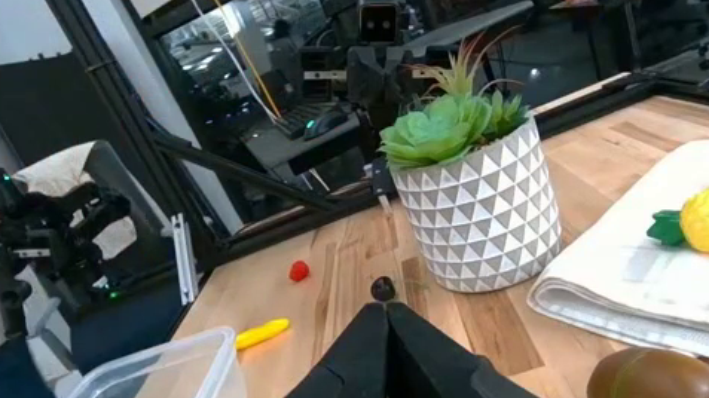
Suppose the brown ball doesn't move. Would the potted plant have to travel farther from the camera or closer to the camera to reach it?
Answer: closer
Which way must the potted plant move to reach the cloth located at x=685, y=300, left or right?
Answer: right
Is moving left what the brown ball must do to come in line with the stationary gripper?
Answer: yes
On the screen, to get to the potted plant, which vertical direction does the brown ball need to take?
Answer: up
